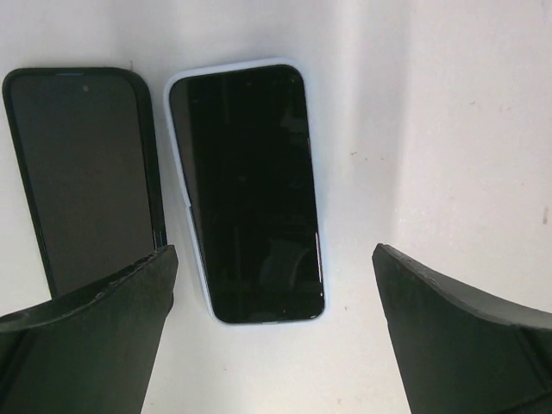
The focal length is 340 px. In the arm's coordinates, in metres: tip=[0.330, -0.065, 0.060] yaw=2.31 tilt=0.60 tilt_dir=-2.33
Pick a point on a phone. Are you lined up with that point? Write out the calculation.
Phone: at (250, 190)
Going straight down, the gripper lands at: (279, 219)
Gap right in the picture ≈ -0.016 m
Gap up in the picture ≈ 0.017 m
Picture right, in the arm's axes = (cos(yaw), sin(yaw)) = (cos(2.31), sin(2.31)) = (-0.674, 0.739)
Picture up, in the arm's axes = (-sin(yaw), cos(yaw)) = (-0.739, -0.674)
Move = gap right · picture right + gap up · picture up = -0.016 · (-0.674, 0.739) + 0.017 · (-0.739, -0.674) = (-0.002, -0.023) m
Target = tip + move = (0.330, -0.065) + (-0.002, -0.023) = (0.328, -0.088) m
Length of the move = √((-0.002)² + (-0.023)²) = 0.023 m
Lined up (within 0.02 m)? 0.023 ≥ 0.02, so no
